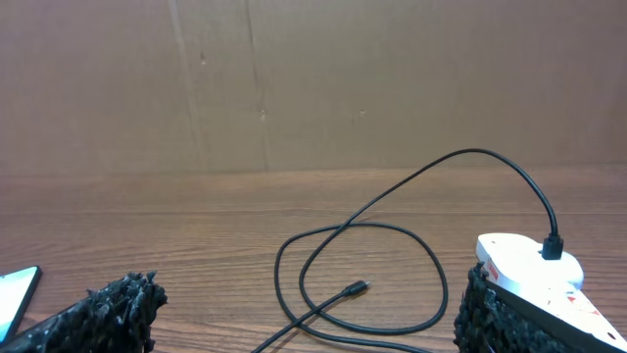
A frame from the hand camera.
<question>Is the spot at (386, 192) nearer to the camera than the spot at (121, 169), or the other way round?</question>
<answer>The spot at (386, 192)</answer>
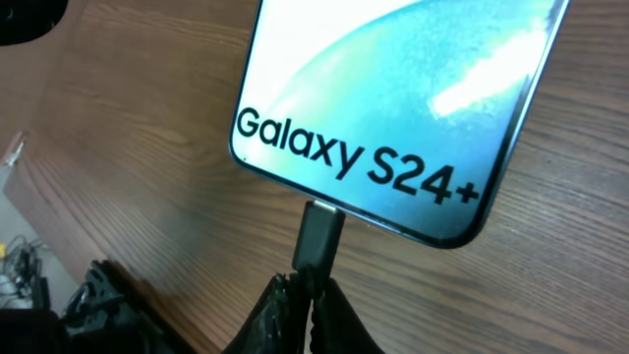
<question>Is the spot at (341, 199) nearer to the camera than the spot at (549, 93), or the other way round?</question>
<answer>The spot at (341, 199)</answer>
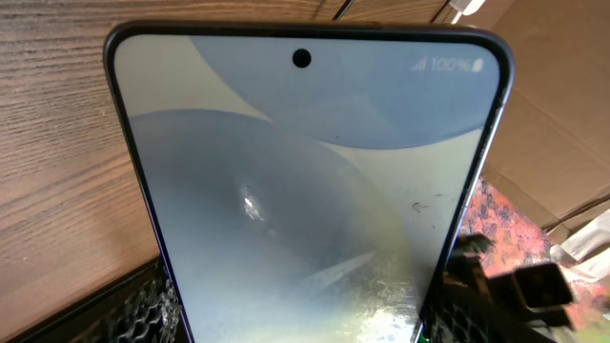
<question>Is the spot at (35, 198) nearer to the camera than the spot at (551, 190), or the other way round?</question>
<answer>The spot at (35, 198)</answer>
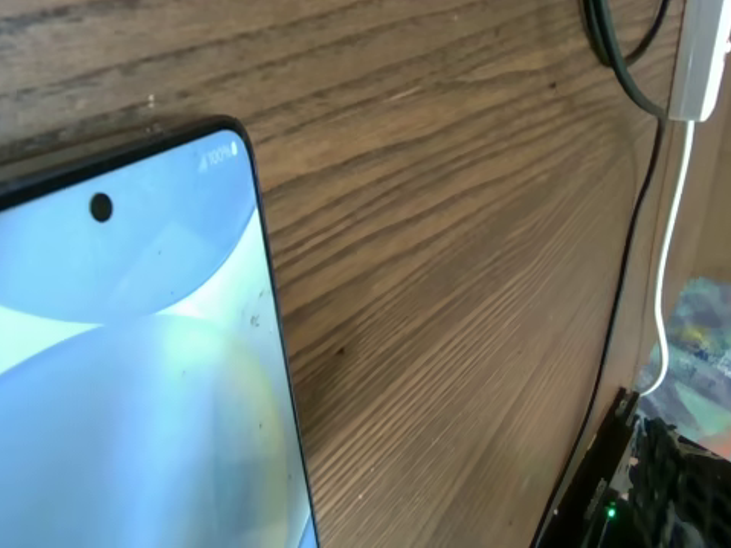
<question>Is the spot at (32, 46) nearer to the camera than the spot at (321, 495), or the other way round?</question>
<answer>The spot at (32, 46)</answer>
